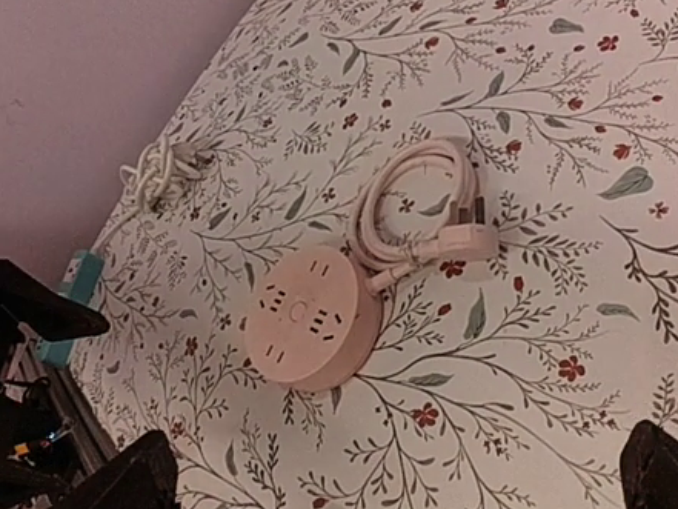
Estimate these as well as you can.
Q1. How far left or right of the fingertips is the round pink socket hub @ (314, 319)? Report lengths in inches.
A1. 2.0 to the left

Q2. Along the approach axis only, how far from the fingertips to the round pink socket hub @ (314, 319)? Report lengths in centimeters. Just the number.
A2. 20.6

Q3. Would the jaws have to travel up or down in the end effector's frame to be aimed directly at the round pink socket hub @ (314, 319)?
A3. down

